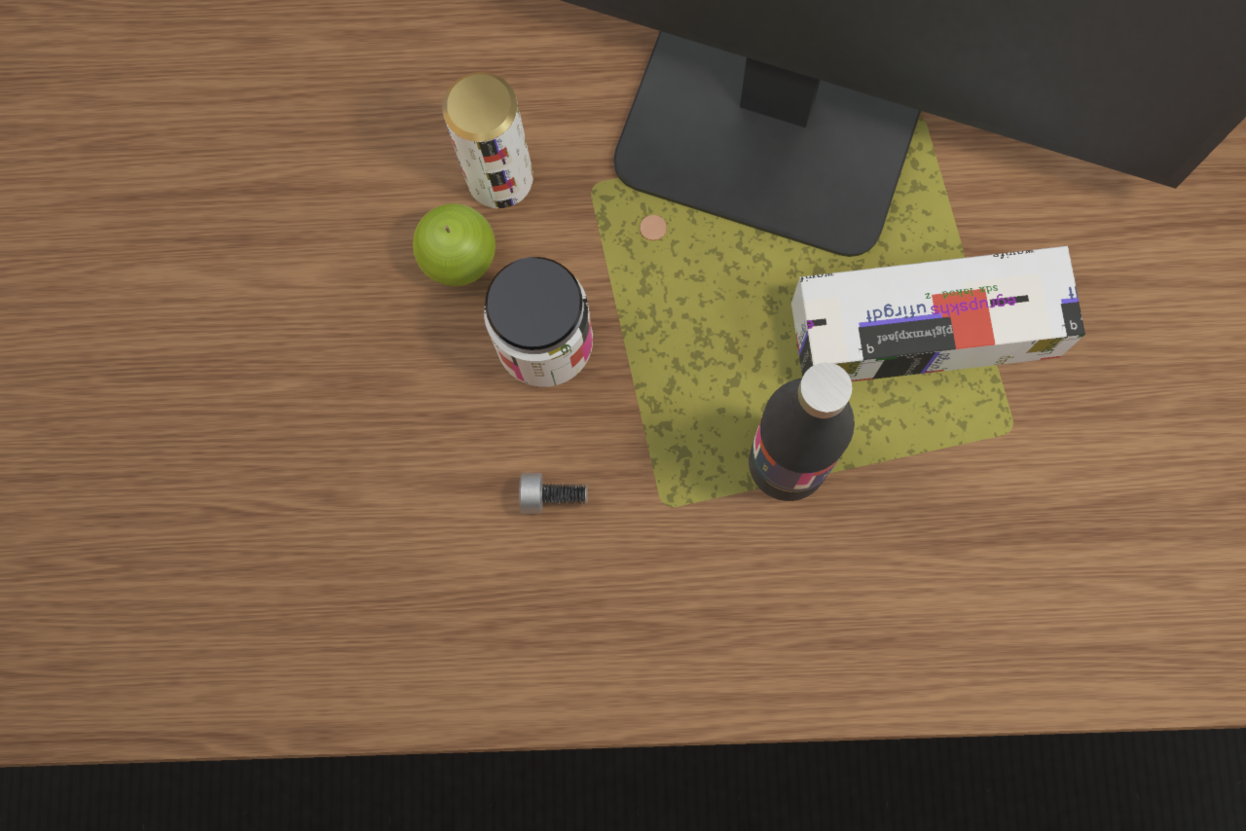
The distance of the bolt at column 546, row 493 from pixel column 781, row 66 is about thirty-five centimetres.
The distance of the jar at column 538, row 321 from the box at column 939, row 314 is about twenty-nine centimetres.
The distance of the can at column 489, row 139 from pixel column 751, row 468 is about thirty-one centimetres.
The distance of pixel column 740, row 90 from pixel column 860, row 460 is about thirty-one centimetres.
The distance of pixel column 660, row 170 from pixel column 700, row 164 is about three centimetres.
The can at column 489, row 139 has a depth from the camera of ninety-three centimetres.
